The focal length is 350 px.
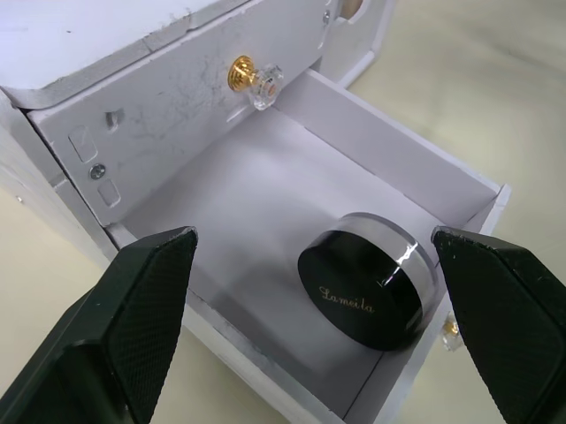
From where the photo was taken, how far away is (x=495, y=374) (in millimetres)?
72

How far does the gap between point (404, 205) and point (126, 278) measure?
0.178m

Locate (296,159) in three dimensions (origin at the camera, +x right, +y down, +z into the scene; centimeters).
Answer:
(0.9, -3.4, 22.4)

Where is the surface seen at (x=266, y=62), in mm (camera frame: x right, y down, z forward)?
(-7, -66, 153)

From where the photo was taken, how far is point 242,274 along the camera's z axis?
7.04 inches

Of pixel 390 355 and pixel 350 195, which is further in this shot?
pixel 350 195

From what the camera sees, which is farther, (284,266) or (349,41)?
(349,41)

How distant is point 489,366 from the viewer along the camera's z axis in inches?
2.92

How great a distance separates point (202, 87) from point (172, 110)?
15 mm

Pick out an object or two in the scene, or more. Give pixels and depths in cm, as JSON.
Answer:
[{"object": "round black compact", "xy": [369, 282], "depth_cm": 13.0}]

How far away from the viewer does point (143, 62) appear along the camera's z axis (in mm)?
104

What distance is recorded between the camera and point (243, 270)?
0.180 metres

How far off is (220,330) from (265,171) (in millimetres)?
118

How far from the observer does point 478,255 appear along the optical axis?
0.078 meters

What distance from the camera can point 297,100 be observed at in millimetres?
220

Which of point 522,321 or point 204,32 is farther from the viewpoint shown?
point 204,32

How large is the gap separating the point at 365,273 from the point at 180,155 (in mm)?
84

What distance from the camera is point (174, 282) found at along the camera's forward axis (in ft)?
0.274
